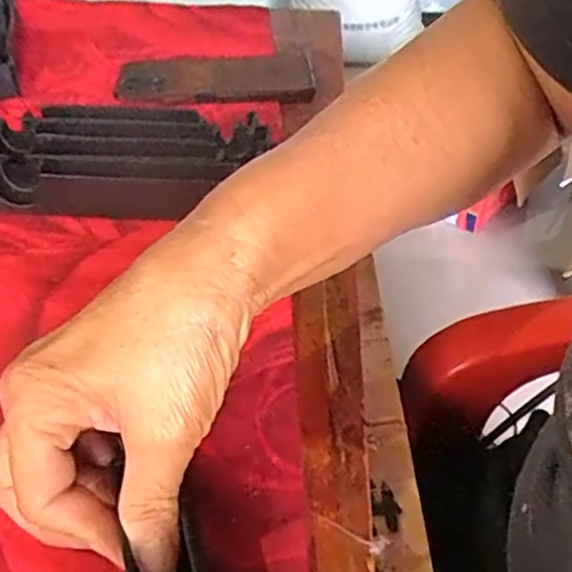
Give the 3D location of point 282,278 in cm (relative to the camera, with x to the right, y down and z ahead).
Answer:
(-0.1, -0.3, 26.7)

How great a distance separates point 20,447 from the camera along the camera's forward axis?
0.230 m

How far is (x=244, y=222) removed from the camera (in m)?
0.247

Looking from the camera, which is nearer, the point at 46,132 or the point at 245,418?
the point at 245,418

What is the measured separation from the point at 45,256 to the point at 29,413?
7.49 inches

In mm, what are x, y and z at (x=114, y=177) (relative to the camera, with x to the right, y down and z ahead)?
(-104, -65, 418)

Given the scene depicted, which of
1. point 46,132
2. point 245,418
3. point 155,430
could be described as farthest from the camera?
point 46,132

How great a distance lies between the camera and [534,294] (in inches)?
44.51

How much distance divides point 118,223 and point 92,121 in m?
0.089

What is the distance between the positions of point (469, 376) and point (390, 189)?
0.131m

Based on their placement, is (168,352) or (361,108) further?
(361,108)

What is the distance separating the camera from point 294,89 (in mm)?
561

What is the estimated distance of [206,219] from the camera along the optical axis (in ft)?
0.816

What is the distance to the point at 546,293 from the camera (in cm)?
113.5

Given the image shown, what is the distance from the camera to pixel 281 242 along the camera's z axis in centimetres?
25.6

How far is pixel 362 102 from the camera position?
29.9cm

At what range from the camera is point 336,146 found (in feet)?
0.903

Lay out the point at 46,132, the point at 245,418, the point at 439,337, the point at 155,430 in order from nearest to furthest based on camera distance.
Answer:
1. the point at 155,430
2. the point at 245,418
3. the point at 439,337
4. the point at 46,132

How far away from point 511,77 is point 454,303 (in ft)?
2.784

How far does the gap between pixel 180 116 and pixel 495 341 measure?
26.8 centimetres

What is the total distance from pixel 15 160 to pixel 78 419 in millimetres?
257

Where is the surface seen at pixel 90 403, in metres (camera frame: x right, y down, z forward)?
(-0.067, 0.040, 0.231)

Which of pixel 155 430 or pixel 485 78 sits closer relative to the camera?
pixel 155 430
